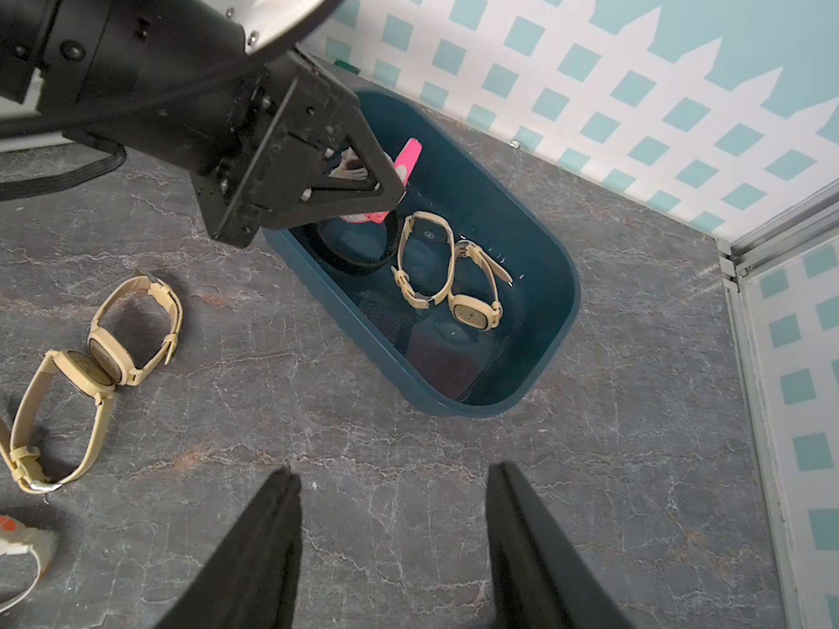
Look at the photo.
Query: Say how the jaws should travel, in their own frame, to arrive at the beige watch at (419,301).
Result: 0.8 in right / 3.3 in down / 8.5 in forward.
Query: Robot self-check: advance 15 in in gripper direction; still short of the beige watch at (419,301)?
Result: No.
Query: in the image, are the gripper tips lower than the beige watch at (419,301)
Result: Yes.
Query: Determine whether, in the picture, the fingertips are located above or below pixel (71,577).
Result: Above.
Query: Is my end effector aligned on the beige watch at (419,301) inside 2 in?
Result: No.
